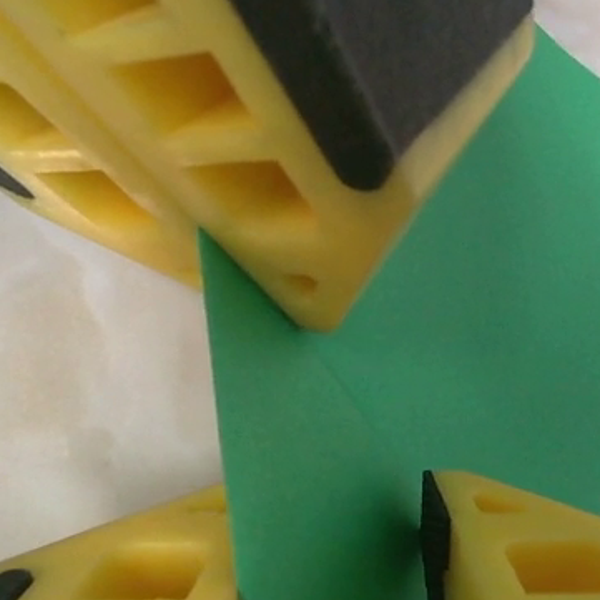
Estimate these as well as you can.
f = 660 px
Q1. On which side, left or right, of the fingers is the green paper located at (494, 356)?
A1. Looks like right.

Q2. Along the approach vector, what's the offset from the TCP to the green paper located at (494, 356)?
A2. Looks like 2.5 cm.

